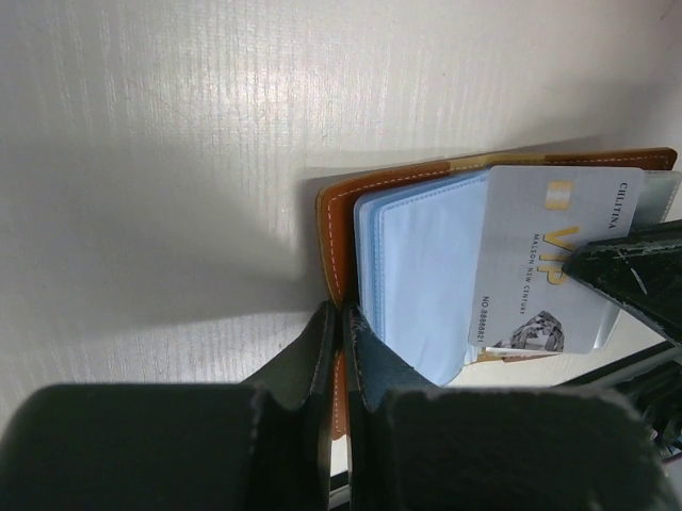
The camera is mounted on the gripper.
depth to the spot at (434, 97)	0.138 meters
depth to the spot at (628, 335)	0.284 meters
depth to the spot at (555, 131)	0.171 meters
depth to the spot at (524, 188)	0.153 meters
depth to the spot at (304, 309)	0.147 meters
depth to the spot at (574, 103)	0.170 meters
